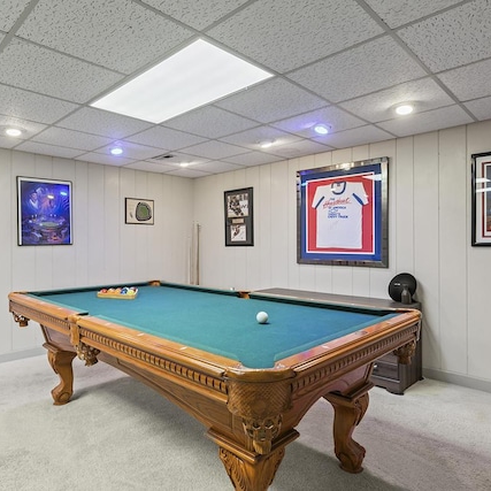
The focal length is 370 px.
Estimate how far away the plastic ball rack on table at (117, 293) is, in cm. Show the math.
Edges: (96, 292), (138, 292)
Physical span ≈ 35.6 cm
Span in the image = 138 − 96 = 42 px
Distance = focal length × physical span / span in the image = 370 × 35.6 / 42 = 313.6 cm
